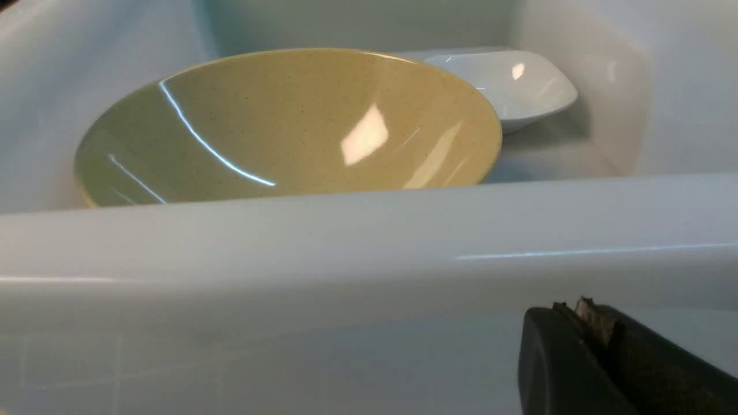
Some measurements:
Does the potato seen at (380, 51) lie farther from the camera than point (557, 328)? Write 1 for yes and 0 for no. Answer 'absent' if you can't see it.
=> absent
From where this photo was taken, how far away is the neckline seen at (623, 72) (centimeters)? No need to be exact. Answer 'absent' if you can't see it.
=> absent
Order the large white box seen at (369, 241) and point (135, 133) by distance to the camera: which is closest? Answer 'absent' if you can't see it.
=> The large white box seen at (369, 241).
